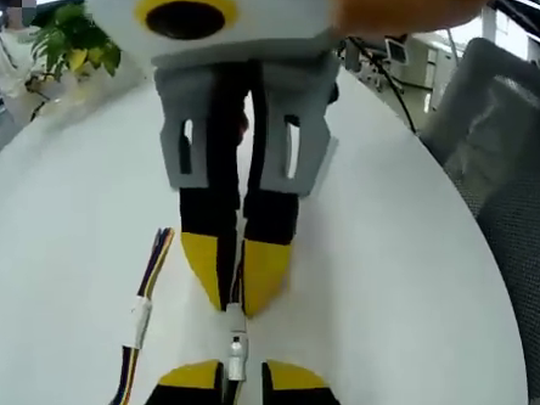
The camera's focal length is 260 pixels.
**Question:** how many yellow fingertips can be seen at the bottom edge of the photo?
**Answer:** two

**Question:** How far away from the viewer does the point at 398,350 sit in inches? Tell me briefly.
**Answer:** Roughly 4 in from the viewpoint.

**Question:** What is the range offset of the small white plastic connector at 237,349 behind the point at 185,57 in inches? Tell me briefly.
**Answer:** Looks like 1 in.

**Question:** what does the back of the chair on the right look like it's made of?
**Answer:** it looks like a dark grey mesh fabric.

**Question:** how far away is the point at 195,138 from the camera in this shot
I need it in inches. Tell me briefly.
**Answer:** Somewhere near 4 in.

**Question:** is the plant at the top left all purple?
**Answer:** no, it's green and yellow

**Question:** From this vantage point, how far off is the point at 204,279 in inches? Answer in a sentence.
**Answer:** It's 5 in away.

